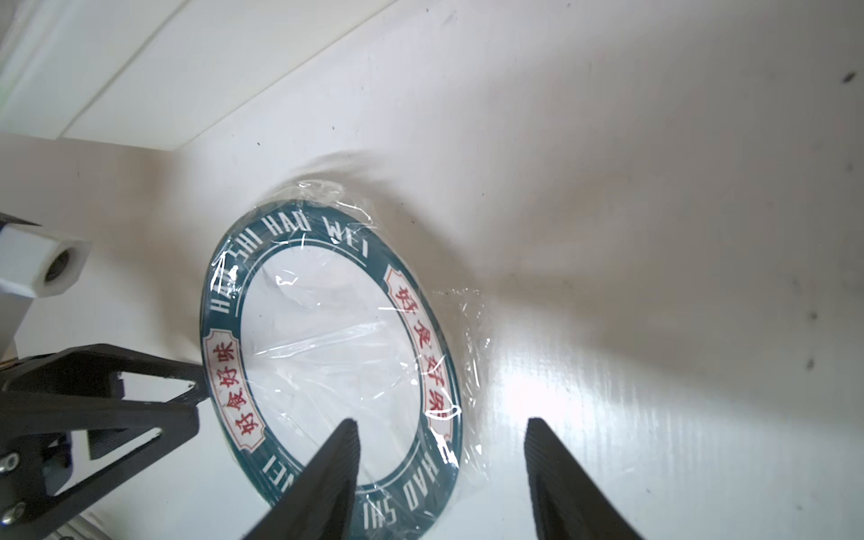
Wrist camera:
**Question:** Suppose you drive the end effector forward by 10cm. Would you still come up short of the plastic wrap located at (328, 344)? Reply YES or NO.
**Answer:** NO

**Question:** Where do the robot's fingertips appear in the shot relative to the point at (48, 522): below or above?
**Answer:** above

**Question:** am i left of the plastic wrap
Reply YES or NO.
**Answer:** NO

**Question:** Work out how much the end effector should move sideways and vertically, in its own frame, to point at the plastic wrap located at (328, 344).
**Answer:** left 6.0cm, down 2.3cm

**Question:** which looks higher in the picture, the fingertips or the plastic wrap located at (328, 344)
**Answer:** the plastic wrap located at (328, 344)

